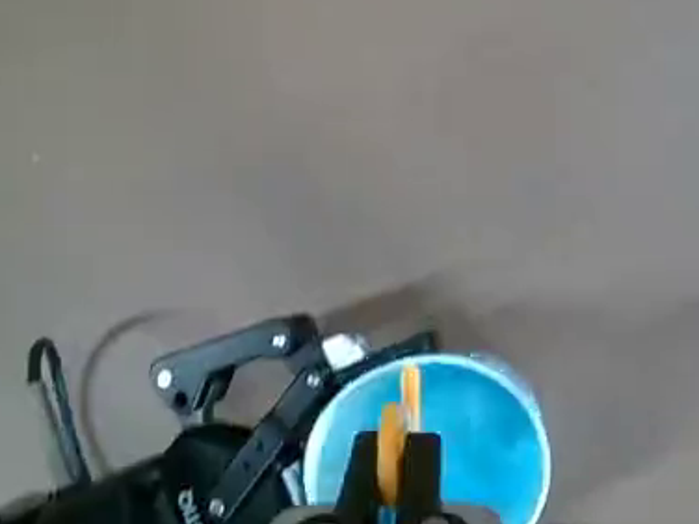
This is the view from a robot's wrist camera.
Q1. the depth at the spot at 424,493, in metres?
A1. I'd say 0.125 m.

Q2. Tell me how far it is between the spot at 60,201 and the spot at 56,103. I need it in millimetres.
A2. They're about 52 mm apart.

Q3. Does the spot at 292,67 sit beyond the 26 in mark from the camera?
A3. No

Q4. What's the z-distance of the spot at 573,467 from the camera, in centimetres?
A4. Estimated at 29.6 cm.

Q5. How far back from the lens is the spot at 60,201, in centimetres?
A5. Roughly 39.4 cm.

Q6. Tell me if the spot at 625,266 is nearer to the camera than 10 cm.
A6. No

